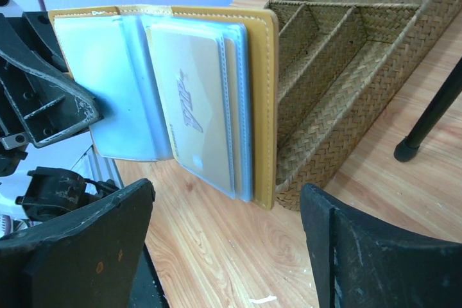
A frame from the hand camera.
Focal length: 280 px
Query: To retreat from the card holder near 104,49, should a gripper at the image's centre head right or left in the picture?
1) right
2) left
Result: 1
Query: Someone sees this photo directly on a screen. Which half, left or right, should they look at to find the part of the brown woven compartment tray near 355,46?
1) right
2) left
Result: 1
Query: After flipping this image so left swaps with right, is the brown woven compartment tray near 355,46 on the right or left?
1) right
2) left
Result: 2
